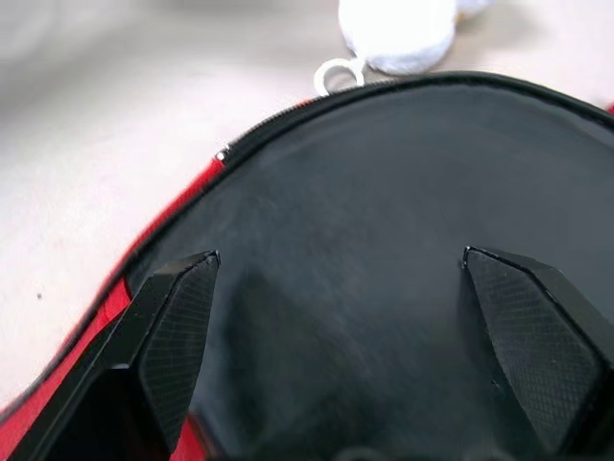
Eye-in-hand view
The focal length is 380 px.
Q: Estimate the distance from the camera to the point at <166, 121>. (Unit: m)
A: 0.16
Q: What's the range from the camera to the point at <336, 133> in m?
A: 0.13
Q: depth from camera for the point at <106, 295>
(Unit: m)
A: 0.12
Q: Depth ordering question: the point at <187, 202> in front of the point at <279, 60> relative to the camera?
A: yes
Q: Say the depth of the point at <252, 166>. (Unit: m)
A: 0.12
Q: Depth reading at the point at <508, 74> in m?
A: 0.16
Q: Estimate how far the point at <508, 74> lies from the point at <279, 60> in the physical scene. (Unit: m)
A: 0.10
